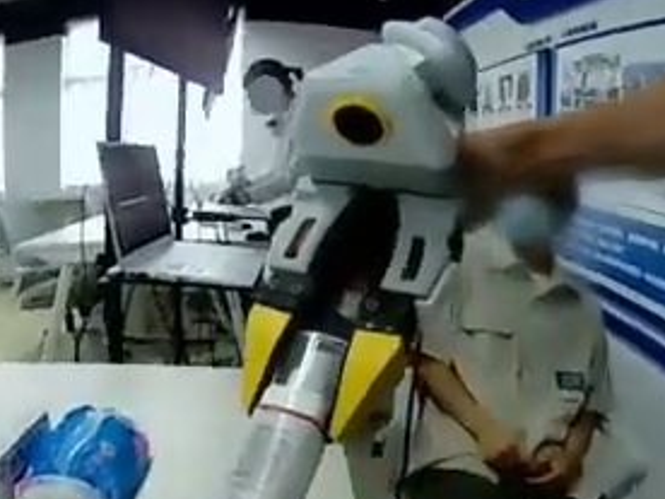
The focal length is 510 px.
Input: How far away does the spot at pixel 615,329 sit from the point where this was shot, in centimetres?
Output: Roughly 159.7 cm.
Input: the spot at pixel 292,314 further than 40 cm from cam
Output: No.
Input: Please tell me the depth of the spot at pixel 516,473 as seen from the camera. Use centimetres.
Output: Roughly 89.8 cm.
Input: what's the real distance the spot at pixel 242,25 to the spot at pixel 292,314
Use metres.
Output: Roughly 3.966 m.
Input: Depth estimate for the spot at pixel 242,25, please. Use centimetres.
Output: Roughly 369.1 cm.
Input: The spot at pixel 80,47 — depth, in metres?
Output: Roughly 3.838 m.
